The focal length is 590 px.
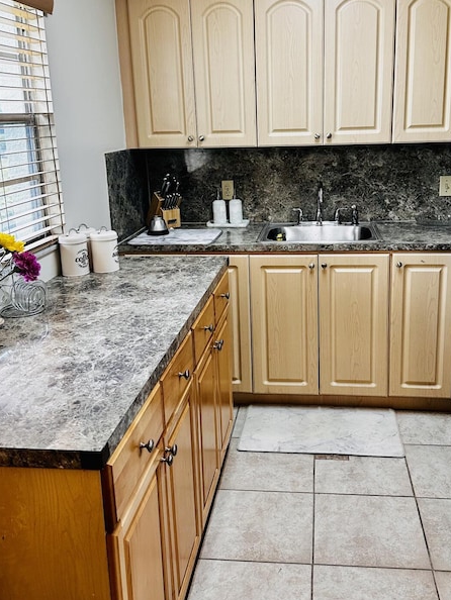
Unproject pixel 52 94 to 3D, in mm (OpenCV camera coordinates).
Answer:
(-678, -806, 2273)

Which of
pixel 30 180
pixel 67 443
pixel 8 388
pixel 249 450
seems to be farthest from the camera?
pixel 249 450

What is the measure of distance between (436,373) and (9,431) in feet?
7.50

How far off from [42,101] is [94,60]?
0.59m

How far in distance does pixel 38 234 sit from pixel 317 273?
132 centimetres

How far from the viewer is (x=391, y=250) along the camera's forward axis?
109 inches

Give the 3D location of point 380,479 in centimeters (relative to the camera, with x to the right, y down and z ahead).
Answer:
(66, 75, 252)

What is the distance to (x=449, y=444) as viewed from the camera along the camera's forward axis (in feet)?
9.01

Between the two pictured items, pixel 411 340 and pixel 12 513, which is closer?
pixel 12 513

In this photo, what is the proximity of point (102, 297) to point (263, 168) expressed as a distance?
157 cm

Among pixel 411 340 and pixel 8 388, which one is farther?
pixel 411 340

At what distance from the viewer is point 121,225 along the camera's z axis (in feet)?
10.1

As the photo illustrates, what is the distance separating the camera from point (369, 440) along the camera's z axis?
2805 millimetres

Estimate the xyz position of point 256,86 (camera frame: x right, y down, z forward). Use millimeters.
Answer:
(157, -1092, 2917)

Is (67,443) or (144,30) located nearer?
(67,443)

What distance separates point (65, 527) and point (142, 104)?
2.36 m

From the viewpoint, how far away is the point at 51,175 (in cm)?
233

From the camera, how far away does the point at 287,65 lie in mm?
2863

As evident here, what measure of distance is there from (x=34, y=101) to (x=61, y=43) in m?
0.35

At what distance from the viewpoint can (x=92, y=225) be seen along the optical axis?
8.98 ft

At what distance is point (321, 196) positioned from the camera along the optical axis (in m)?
3.30

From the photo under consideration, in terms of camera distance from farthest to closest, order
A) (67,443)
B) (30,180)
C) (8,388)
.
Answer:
(30,180) → (8,388) → (67,443)

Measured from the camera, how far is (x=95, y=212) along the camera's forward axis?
276cm
